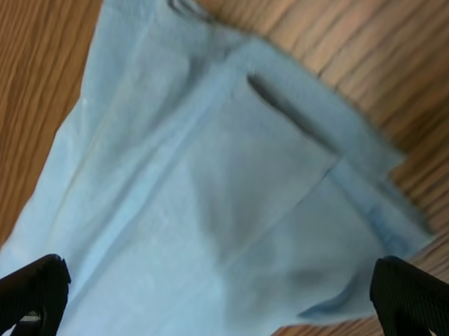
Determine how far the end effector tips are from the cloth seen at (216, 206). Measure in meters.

0.073

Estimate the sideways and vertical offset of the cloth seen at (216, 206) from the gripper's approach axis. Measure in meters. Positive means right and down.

(-0.002, 0.023)

